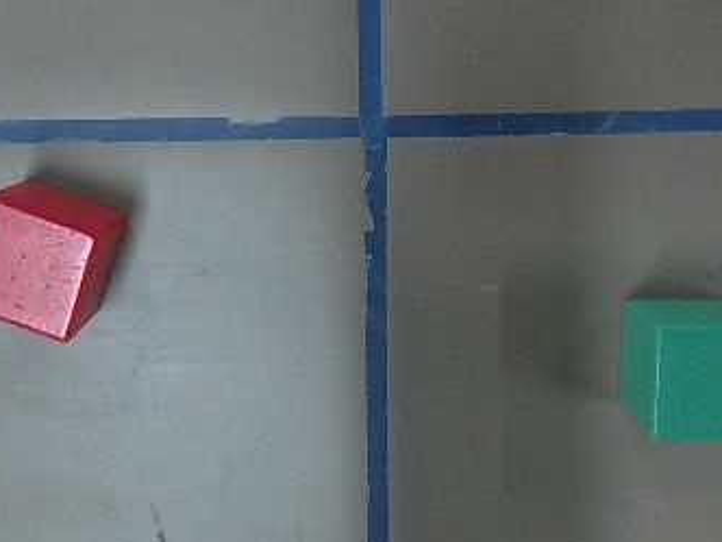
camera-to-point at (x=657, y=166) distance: 17 in
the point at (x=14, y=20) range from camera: 17 in
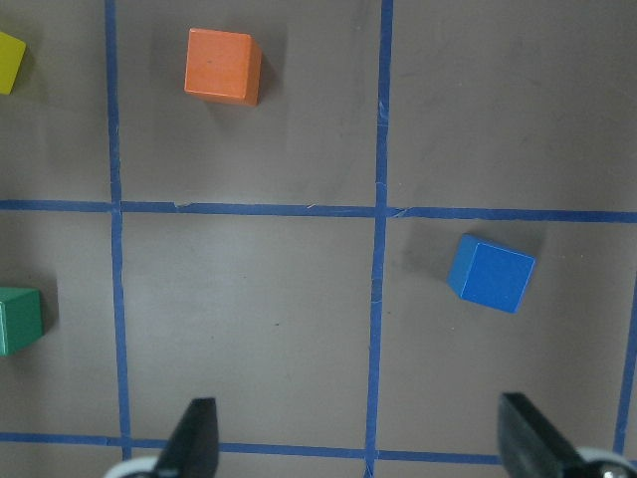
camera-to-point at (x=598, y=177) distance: 16 in
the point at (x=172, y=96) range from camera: 16 in
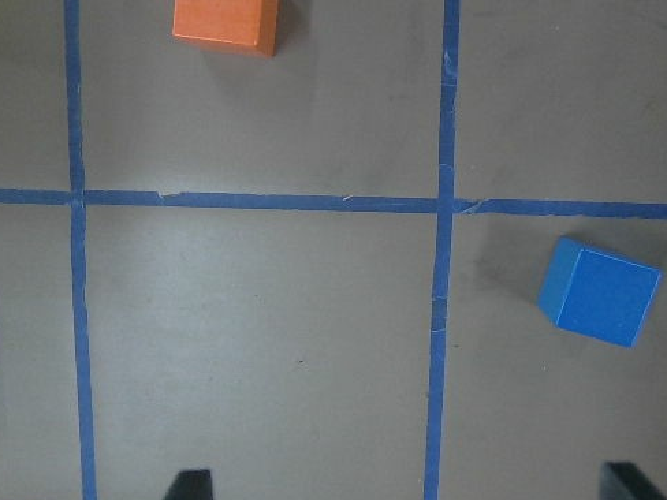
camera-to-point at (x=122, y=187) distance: 17 in
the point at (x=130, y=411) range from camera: 18 in
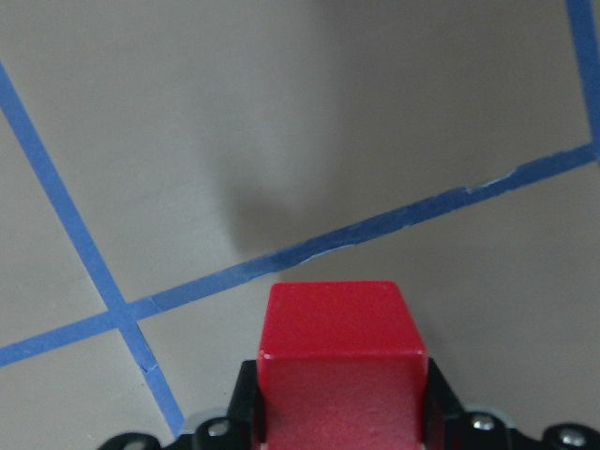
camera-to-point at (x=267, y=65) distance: 8 in
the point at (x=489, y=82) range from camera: 8 in
